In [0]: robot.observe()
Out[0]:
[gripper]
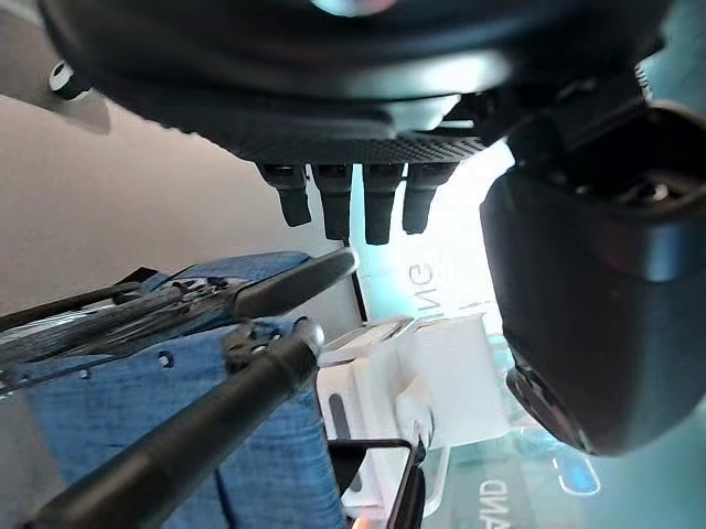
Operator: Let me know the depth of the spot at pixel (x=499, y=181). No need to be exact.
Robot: 7cm.
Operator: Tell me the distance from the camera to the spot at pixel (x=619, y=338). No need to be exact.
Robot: 6cm.
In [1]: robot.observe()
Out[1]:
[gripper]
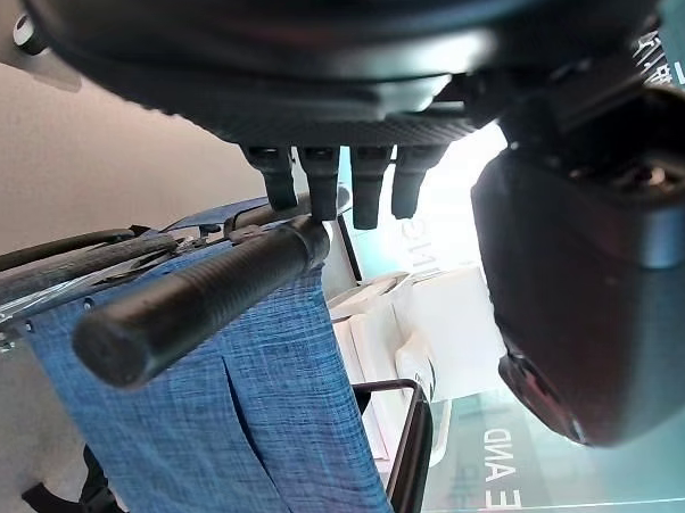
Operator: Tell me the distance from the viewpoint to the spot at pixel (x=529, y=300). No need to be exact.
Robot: 7cm.
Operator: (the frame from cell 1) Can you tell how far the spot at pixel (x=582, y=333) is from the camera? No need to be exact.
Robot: 7cm.
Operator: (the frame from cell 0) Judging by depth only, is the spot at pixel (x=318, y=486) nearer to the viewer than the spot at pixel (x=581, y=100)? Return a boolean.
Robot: False
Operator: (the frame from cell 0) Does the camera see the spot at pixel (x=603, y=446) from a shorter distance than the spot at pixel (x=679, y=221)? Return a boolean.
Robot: False
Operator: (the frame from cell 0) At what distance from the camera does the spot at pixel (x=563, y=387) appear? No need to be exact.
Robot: 8cm.
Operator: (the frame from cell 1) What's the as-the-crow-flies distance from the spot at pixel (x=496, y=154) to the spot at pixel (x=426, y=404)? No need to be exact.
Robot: 69cm.
